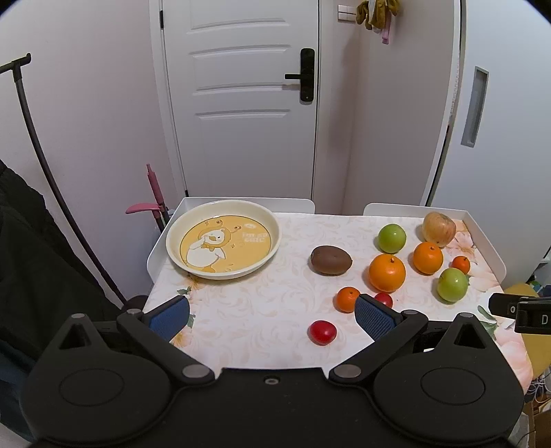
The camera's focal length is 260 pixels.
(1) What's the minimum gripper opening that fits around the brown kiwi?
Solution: The span of the brown kiwi from edge to edge is 47 millimeters.
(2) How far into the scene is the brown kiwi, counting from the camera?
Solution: As far as I can tell, the brown kiwi is 384 millimeters from the camera.
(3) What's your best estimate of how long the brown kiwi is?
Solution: A ruler laid along the brown kiwi would read about 66 millimeters.
